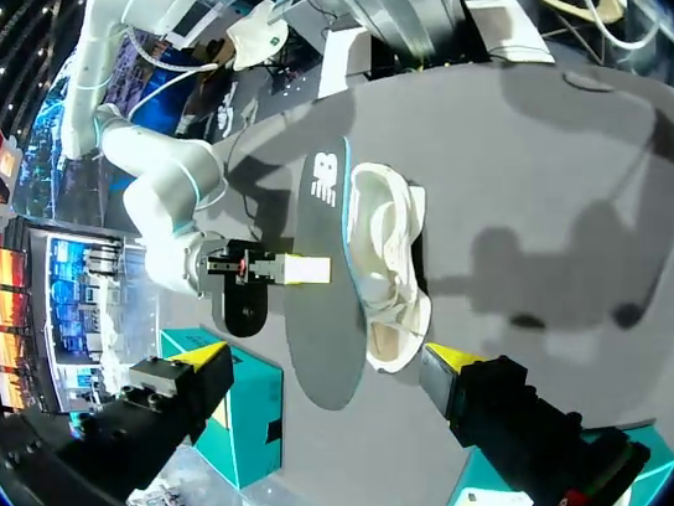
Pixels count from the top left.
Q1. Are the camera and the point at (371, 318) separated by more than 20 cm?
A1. yes

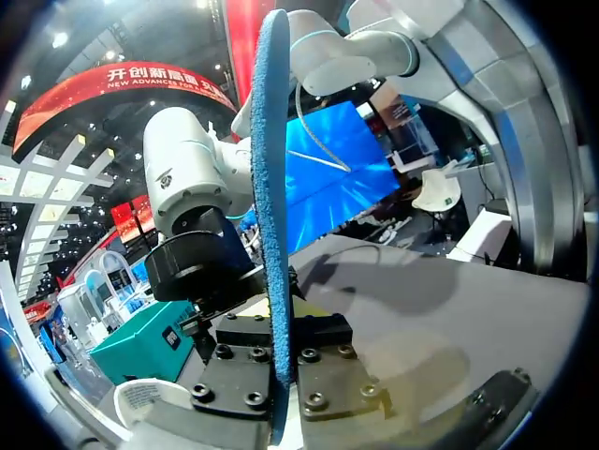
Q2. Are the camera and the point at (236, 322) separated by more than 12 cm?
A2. no

